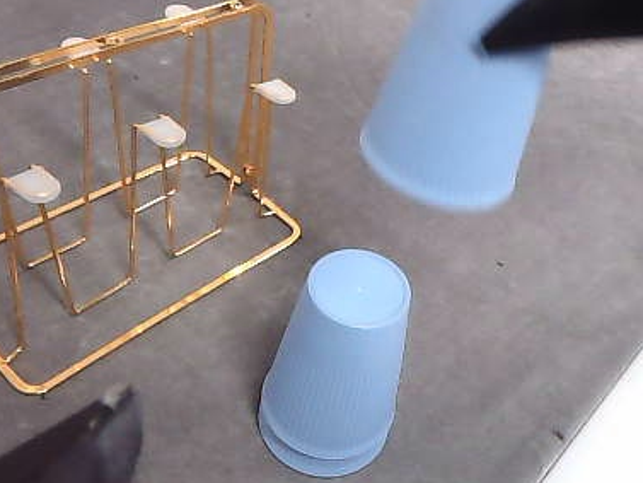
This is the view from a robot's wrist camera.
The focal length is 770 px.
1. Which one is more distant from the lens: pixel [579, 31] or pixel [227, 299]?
Pixel [227, 299].
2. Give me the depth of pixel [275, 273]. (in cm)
59.4 cm.
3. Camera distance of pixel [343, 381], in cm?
42.9 cm.
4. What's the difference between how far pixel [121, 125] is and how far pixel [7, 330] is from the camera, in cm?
16.4 cm.
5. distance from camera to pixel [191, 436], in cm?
49.0 cm.
